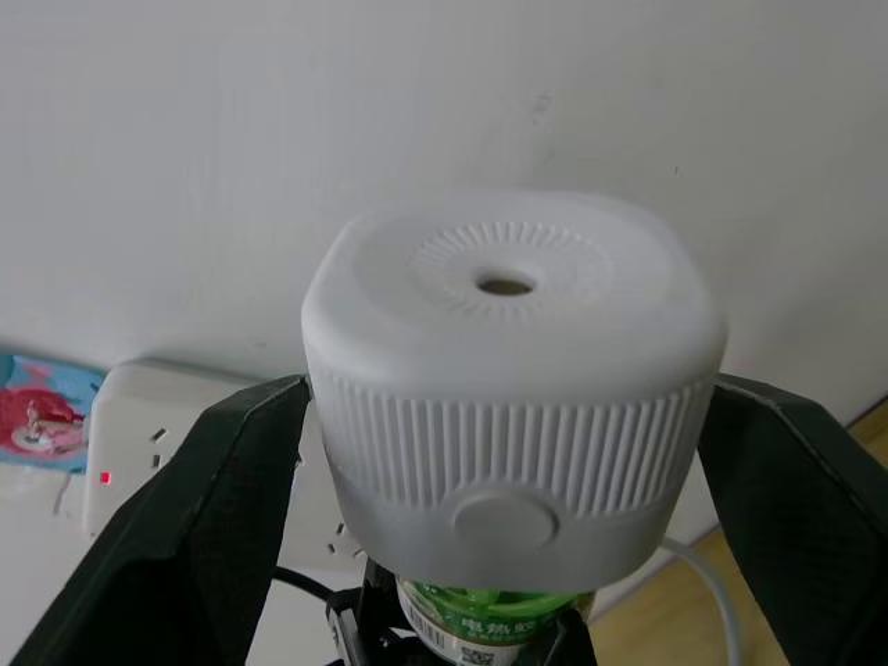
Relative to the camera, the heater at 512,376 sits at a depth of 62 mm.
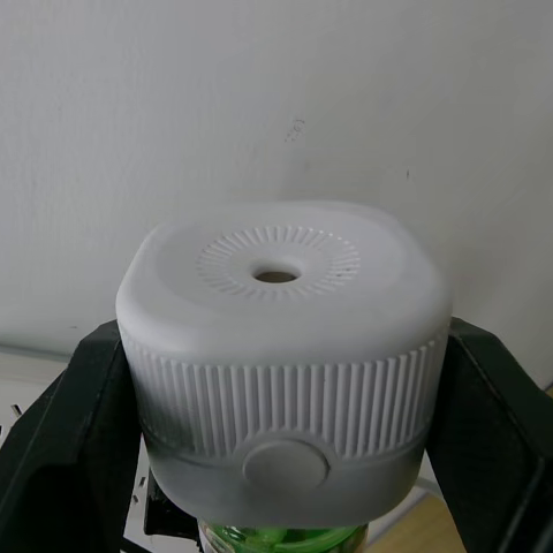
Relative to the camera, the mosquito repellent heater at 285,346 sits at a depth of 62 mm.
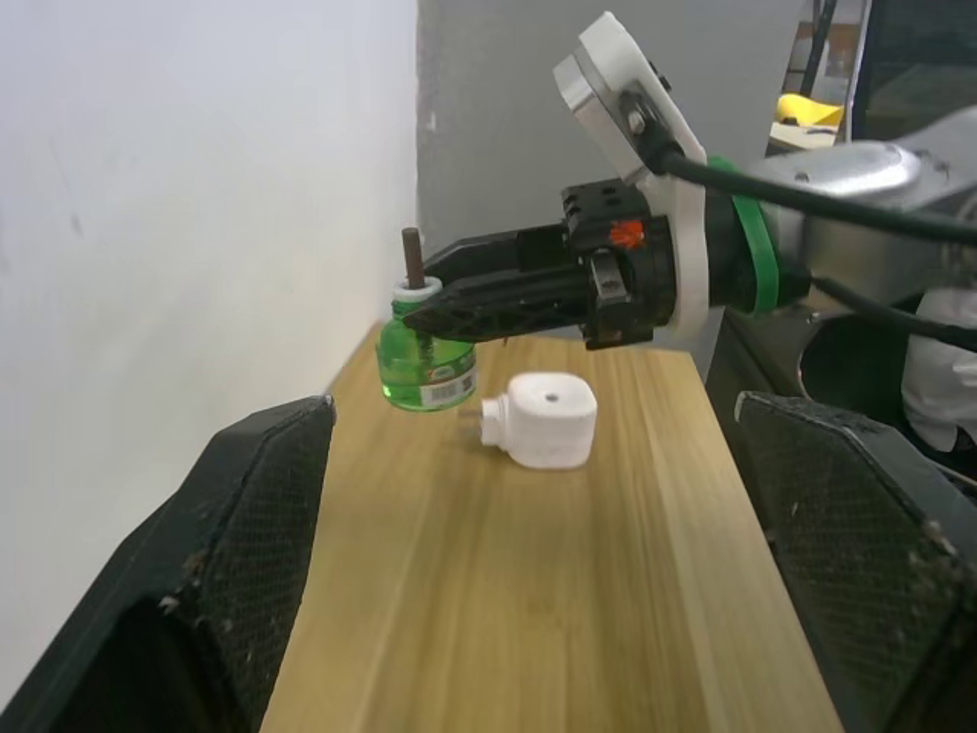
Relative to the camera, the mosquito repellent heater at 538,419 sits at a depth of 372 mm.
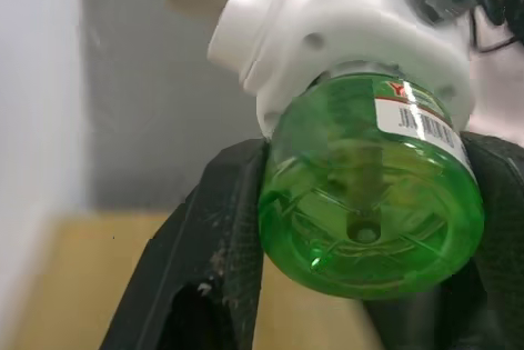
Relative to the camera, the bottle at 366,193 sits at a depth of 78 mm.
